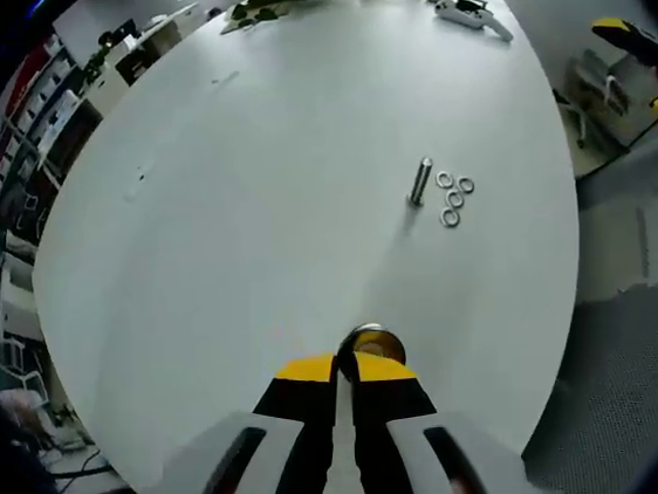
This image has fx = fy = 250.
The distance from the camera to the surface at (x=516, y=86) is 26 cm.
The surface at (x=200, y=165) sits 28 cm from the camera.
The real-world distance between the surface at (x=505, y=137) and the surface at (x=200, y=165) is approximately 39 cm.
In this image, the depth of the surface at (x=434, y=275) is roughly 20 cm.
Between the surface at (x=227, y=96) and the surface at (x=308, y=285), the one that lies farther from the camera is the surface at (x=227, y=96).
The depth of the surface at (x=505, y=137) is 23 cm.
